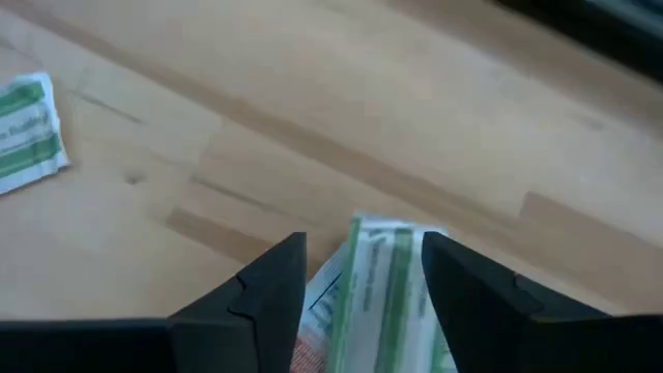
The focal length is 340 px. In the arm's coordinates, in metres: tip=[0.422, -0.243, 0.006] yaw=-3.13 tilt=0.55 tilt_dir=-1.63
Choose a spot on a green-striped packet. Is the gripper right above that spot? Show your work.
Green-striped packet: pixel (382, 295)
Spot straight below the gripper: (365, 244)
Gap right in the picture ≈ 0.007 m
Gap up in the picture ≈ -0.018 m
Picture right, in the arm's axes = (cos(yaw), sin(yaw)) = (cos(-3.13), sin(-3.13)) = (-1.000, -0.012)
Picture up, in the arm's axes = (-sin(yaw), cos(yaw)) = (0.012, -1.000)
Move = gap right · picture right + gap up · picture up = 0.007 · (-1.000, -0.012) + (-0.018) · (0.012, -1.000) = (-0.007, 0.018) m
New position = tip + move = (0.422, -0.243) + (-0.007, 0.018) = (0.415, -0.225) m
Length of the move = √((-0.007)² + 0.018²) = 0.019 m
Lined up (within 0.02 m)? 0.019 < 0.02, so yes
